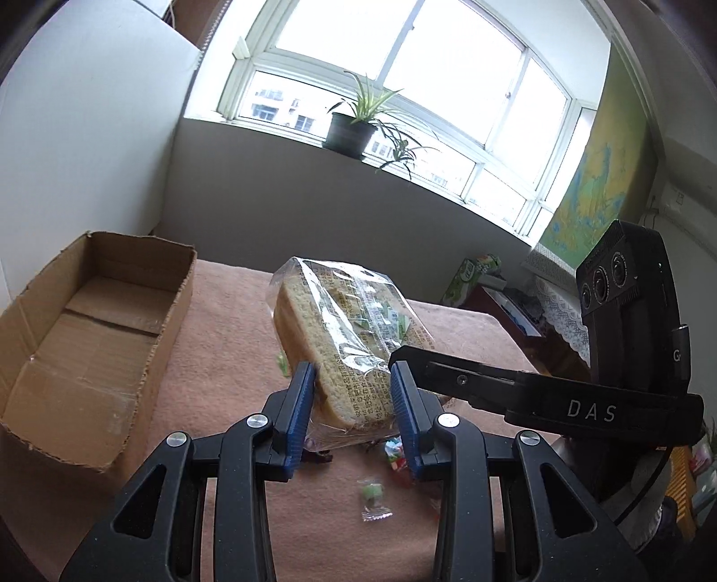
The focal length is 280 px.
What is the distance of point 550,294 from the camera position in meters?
1.14

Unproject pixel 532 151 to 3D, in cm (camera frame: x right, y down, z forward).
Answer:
(141.6, -115.1, 161.5)

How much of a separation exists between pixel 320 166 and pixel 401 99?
3.376ft

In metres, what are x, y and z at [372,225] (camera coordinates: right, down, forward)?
(0.062, -0.235, 0.885)

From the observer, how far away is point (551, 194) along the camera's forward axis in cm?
179.7

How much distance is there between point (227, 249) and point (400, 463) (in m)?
0.79

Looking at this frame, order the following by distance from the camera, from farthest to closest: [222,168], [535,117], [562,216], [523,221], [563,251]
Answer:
[523,221] > [535,117] > [563,251] > [562,216] > [222,168]

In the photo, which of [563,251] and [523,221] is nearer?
[563,251]

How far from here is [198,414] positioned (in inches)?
7.36

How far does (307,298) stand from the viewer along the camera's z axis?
0.476ft

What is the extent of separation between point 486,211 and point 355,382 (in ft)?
7.10

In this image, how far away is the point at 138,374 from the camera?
7.18 inches

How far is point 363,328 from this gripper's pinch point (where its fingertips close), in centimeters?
2.5

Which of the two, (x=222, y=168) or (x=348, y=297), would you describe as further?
(x=222, y=168)

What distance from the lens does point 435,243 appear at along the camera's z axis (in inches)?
39.02

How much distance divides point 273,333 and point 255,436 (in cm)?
25.0

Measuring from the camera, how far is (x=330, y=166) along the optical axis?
738 mm

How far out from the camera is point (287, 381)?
0.26 metres

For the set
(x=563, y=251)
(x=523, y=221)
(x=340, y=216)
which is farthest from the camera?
(x=523, y=221)

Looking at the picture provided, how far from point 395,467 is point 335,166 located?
0.76 metres

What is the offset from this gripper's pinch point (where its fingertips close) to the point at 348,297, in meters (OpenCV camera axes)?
(-0.003, -0.035, 0.029)

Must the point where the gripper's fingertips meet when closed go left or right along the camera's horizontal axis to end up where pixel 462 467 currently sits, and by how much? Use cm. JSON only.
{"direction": "right", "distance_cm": 2.8}

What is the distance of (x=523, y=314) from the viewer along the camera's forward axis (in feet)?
3.22

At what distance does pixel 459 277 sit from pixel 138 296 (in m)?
1.09

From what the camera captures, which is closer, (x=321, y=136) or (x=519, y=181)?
(x=321, y=136)

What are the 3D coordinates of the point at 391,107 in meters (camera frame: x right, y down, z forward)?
(0.223, -1.100, 1.314)

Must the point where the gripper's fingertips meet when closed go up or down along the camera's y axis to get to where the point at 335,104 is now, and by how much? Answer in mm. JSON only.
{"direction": "up", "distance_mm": 544}
